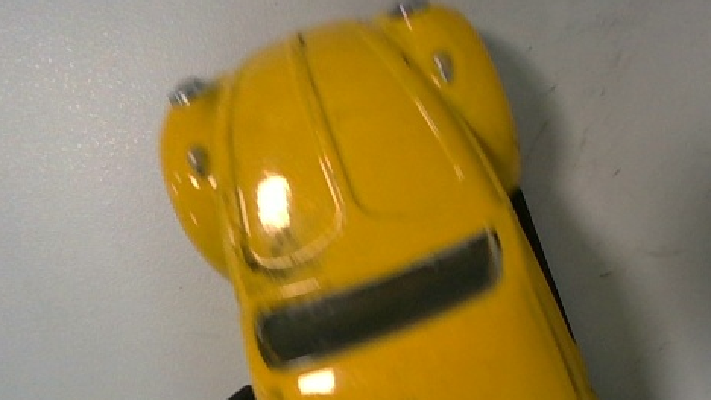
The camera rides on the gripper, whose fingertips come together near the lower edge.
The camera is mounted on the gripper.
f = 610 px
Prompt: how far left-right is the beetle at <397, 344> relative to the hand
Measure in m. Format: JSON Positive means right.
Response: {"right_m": -0.012}

